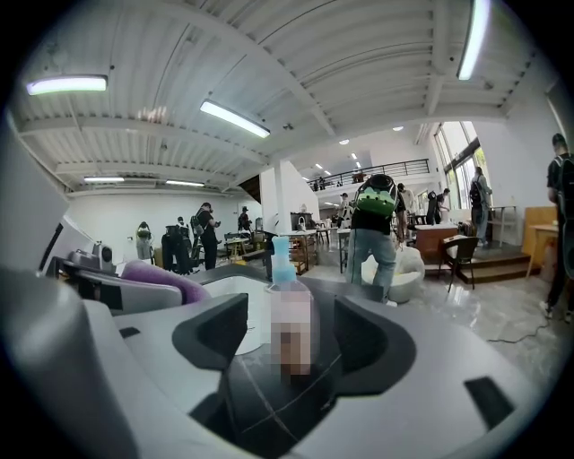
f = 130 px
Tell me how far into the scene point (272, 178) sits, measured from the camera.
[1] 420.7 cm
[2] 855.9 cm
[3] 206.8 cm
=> 1
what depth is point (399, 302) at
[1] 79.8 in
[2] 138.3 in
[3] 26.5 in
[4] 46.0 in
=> 4
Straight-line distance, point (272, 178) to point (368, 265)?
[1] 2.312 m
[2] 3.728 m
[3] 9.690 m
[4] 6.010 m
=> 2
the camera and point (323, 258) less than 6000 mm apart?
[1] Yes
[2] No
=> 1
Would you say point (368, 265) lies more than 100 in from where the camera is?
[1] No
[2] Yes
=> 1
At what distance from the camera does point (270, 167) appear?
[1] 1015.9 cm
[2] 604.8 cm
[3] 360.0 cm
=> 3
